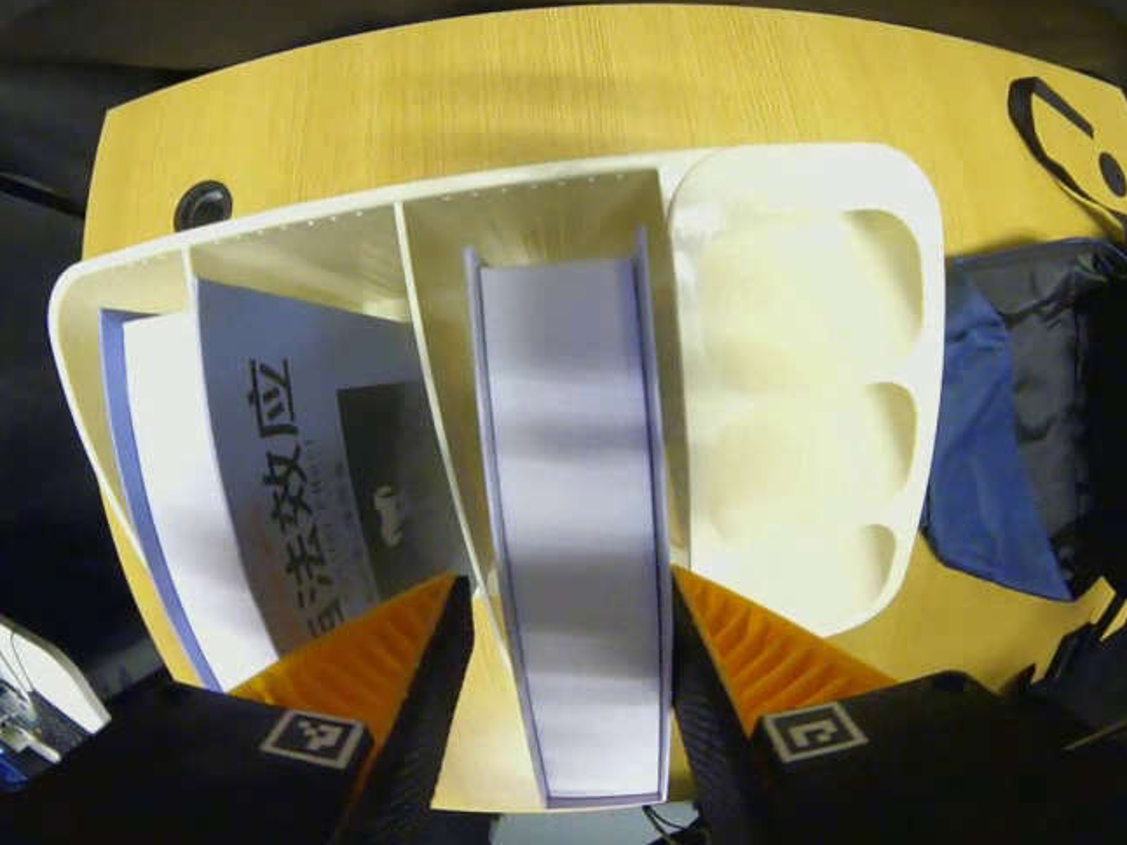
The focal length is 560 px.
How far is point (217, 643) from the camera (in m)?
0.10
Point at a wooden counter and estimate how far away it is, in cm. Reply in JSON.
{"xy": [538, 89], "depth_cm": 31.1}
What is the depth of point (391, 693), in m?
0.08
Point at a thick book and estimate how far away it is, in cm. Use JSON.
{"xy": [573, 500], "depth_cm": 11.9}
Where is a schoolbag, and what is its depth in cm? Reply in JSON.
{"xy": [991, 447], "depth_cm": 31.8}
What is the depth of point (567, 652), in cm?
11.7
